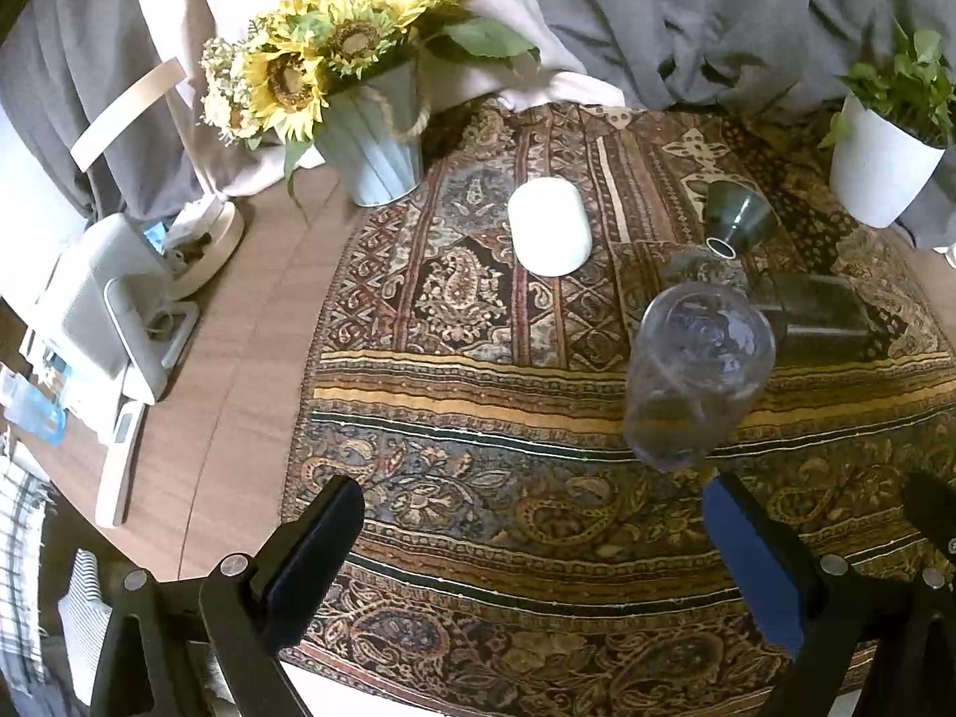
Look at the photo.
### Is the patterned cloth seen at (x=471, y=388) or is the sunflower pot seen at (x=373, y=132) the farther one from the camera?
The sunflower pot

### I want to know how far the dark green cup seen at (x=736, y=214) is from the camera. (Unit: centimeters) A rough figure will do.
32 cm

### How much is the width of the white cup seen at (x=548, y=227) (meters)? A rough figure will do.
0.06 m

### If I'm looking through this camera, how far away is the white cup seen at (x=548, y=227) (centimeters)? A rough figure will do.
32 cm

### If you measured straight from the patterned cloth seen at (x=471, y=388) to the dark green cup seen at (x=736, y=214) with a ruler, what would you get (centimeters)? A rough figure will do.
27 cm

